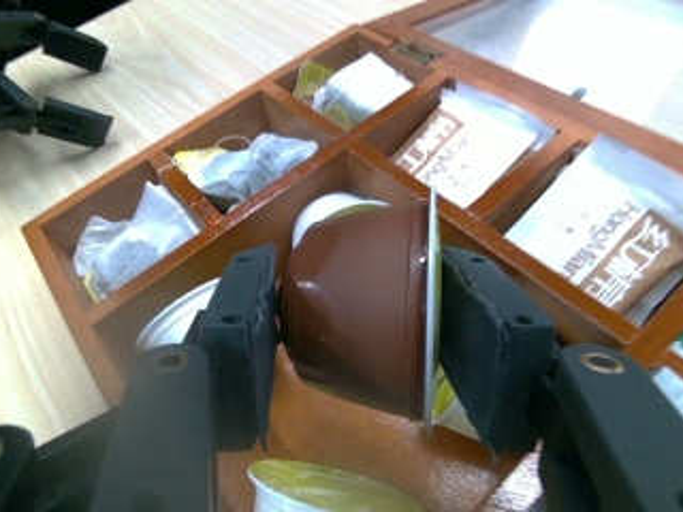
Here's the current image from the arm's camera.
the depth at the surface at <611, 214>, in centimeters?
16.8 centimeters

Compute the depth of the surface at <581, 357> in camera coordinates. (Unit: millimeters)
70 millimeters

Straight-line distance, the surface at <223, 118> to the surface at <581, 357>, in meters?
0.195 meters

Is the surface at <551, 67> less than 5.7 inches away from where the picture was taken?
no

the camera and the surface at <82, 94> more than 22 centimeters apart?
yes

